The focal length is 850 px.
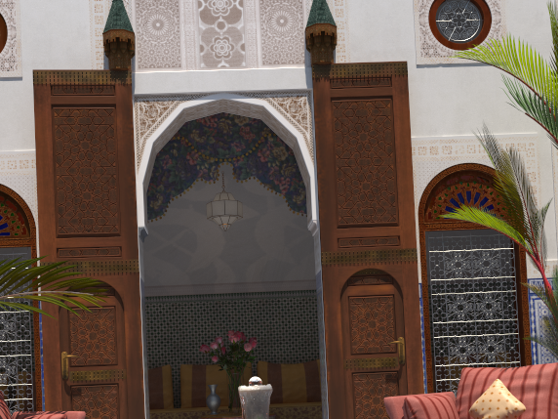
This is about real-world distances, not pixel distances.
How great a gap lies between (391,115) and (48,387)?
2.59 metres

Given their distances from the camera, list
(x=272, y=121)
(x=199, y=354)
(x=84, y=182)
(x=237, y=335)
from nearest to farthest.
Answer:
(x=84, y=182) < (x=272, y=121) < (x=237, y=335) < (x=199, y=354)

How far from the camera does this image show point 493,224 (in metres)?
4.64

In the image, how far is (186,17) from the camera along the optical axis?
5403 millimetres

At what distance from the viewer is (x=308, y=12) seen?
5462 millimetres

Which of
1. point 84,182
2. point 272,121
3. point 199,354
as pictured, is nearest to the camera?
point 84,182

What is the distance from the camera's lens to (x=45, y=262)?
4.94 m

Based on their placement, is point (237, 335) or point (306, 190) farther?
point (237, 335)

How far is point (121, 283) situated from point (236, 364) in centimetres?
128

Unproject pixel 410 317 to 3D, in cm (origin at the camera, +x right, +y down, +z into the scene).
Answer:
(78, 64, 508)

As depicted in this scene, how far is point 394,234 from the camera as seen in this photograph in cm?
517

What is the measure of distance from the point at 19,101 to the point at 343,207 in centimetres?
205

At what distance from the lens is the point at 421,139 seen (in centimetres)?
536

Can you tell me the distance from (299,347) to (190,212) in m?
1.51

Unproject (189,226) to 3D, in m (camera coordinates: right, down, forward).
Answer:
(-0.78, 0.15, 7.49)

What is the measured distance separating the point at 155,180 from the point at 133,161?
36 centimetres

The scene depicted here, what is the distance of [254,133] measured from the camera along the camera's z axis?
557cm

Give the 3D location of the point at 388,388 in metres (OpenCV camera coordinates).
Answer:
(0.65, 1.05, 5.00)

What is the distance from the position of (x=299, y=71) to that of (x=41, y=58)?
1557 millimetres

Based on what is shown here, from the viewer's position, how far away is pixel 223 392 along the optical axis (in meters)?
6.95

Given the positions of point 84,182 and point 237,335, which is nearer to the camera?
point 84,182

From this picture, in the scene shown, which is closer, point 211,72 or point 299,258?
point 211,72

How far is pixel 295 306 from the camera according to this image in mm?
7420
